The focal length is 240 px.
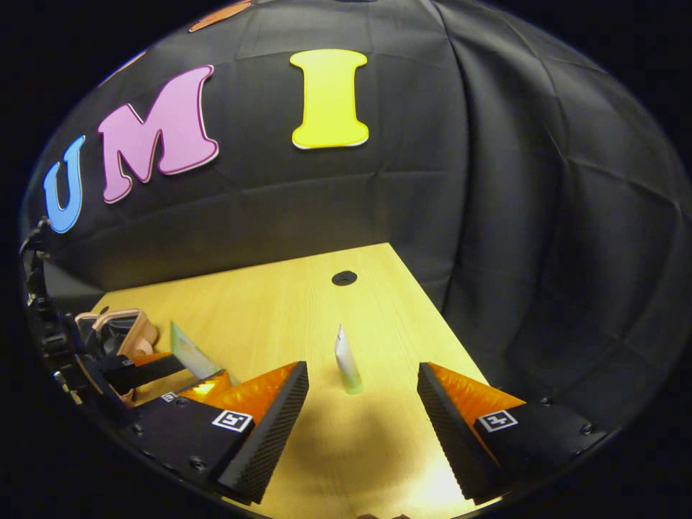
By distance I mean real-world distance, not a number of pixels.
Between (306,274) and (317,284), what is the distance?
5.8 centimetres

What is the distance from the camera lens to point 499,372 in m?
0.604

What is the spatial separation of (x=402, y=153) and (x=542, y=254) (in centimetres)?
44.7

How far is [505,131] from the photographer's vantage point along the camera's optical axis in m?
0.379

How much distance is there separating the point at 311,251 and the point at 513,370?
2.638 feet

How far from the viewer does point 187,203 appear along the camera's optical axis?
1.390 ft

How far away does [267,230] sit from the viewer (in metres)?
0.531

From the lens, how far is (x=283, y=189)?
0.480 m

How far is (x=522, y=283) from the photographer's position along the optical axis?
0.484 meters

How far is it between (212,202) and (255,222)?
0.121 meters

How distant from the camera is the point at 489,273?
570 millimetres

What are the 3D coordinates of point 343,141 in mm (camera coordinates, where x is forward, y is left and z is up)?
(446, 9, 293)

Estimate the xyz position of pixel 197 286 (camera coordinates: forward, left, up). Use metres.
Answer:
(0.534, 0.410, -0.080)

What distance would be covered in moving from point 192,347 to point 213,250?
1.304 feet

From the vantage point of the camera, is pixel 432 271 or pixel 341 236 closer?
pixel 341 236

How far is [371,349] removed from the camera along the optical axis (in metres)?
0.313

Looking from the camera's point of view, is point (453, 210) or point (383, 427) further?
point (453, 210)

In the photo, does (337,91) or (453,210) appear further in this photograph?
(453,210)

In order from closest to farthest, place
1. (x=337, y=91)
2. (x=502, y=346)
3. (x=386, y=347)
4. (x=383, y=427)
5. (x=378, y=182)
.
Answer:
1. (x=383, y=427)
2. (x=386, y=347)
3. (x=337, y=91)
4. (x=378, y=182)
5. (x=502, y=346)

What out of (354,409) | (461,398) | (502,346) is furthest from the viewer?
(502,346)

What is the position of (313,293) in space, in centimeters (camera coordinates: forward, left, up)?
(46.7, 6.8, -7.8)

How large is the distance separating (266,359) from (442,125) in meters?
0.692

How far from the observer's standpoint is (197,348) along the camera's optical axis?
0.203m
